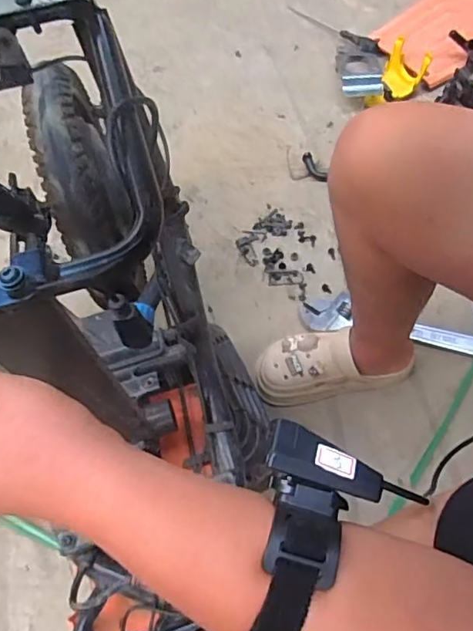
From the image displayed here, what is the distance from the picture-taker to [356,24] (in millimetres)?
1335

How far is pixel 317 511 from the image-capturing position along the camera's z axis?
0.29 m

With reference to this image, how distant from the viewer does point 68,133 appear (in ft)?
2.21

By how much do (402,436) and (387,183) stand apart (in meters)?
0.51

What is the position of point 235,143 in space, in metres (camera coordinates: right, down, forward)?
(0.007, -0.392, 1.200)

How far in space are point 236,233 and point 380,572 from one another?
34.59 inches

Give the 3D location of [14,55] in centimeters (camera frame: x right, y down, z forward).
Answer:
(-18.1, -21.9, 45.9)

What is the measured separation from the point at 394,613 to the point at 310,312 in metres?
0.75

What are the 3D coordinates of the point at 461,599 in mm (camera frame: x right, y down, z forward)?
(113, 138, 262)

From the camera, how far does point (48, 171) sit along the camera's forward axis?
0.67m

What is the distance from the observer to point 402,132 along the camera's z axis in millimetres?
478

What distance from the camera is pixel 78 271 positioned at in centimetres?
33.8

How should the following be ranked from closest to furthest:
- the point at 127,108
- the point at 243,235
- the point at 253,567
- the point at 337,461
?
the point at 253,567
the point at 337,461
the point at 127,108
the point at 243,235

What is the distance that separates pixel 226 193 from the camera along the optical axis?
1.14m

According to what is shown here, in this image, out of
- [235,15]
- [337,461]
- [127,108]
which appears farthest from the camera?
[235,15]

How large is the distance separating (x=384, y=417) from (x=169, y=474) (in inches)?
25.97

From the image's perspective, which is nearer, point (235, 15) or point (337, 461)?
point (337, 461)

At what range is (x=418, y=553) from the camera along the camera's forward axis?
29.5 centimetres

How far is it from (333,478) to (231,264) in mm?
785

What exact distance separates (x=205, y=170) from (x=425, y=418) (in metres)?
0.68

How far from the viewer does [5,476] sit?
0.27 meters

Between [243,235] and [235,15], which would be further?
[235,15]
